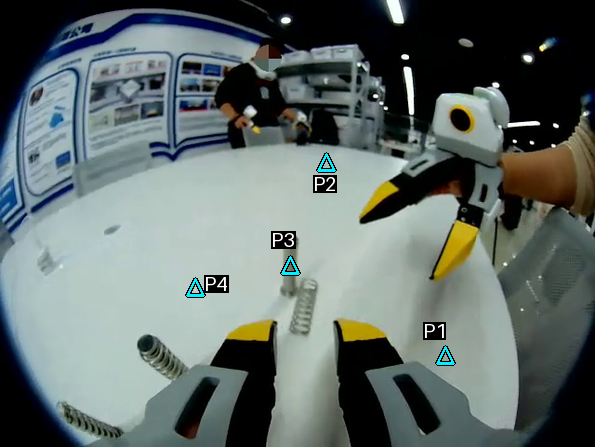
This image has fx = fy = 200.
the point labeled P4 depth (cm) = 16.9
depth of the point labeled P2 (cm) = 77.7
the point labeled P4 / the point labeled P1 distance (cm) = 23.9
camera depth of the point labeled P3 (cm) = 15.6
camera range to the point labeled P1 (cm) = 10.6
